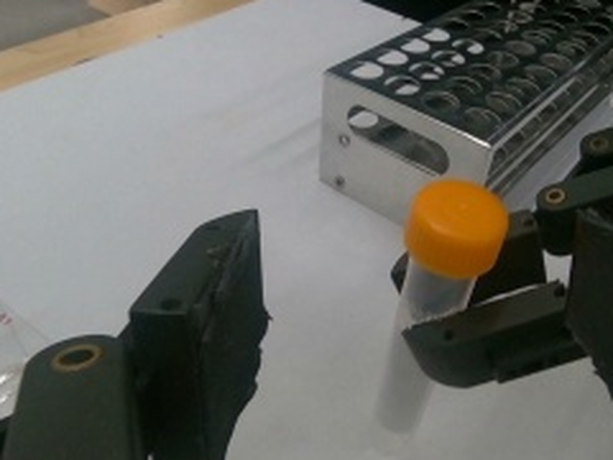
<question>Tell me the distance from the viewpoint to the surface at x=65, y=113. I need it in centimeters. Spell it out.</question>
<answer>thirty-nine centimetres</answer>
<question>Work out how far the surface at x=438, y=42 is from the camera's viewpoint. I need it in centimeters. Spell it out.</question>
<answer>thirty-three centimetres</answer>
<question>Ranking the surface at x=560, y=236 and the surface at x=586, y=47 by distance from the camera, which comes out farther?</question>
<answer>the surface at x=586, y=47</answer>
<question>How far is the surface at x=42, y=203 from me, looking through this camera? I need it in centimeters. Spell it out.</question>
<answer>thirty-three centimetres</answer>
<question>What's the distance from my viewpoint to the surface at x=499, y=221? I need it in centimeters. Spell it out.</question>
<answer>twelve centimetres</answer>
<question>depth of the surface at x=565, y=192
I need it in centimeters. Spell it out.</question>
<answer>fourteen centimetres</answer>
